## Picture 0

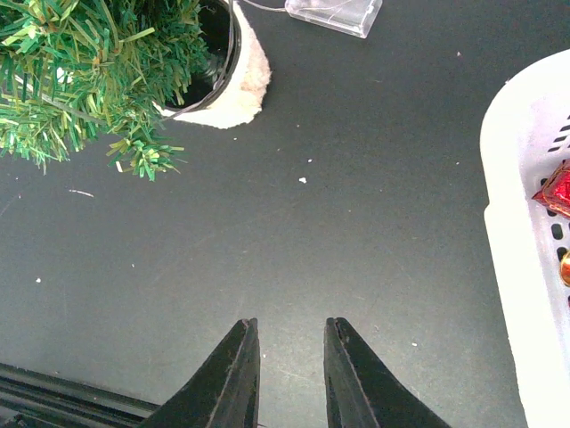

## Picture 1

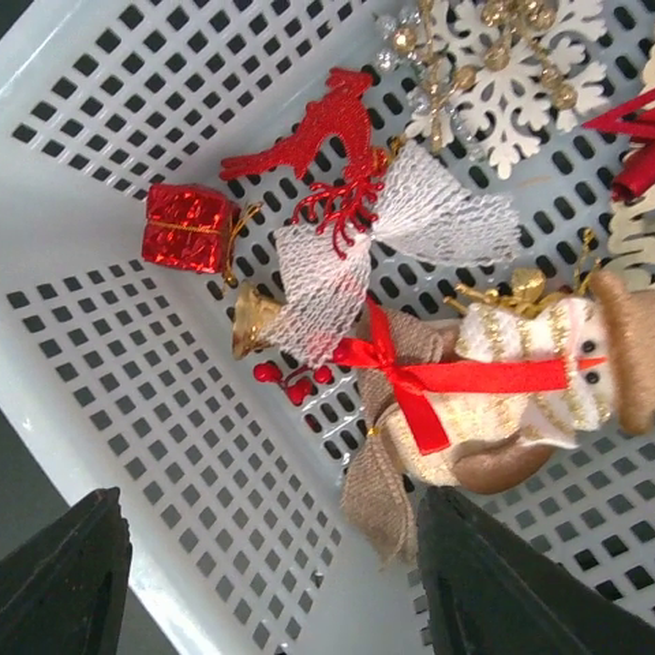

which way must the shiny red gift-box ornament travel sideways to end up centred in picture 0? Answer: left
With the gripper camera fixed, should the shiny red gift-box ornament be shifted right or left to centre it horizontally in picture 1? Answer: right
